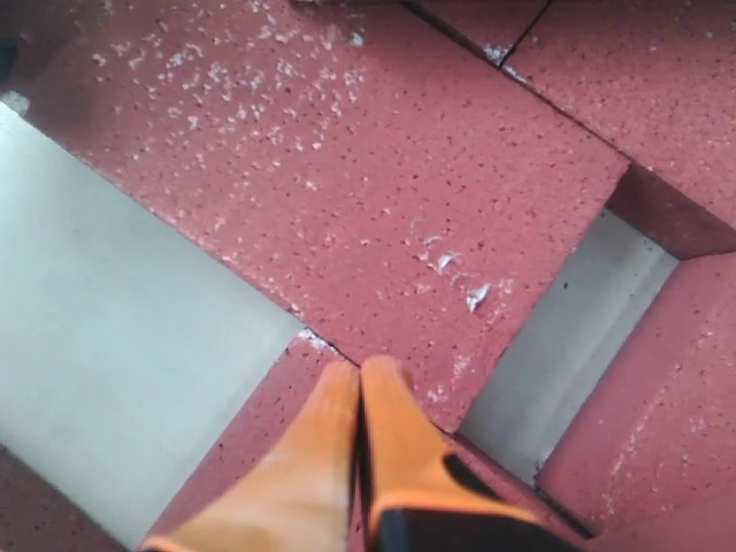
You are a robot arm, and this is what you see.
Q1. Now find how far the brick near (346, 173) is from the spot at (148, 375). Answer in centimetres.
A1. 12.6

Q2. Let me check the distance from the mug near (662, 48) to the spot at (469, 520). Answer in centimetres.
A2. not found

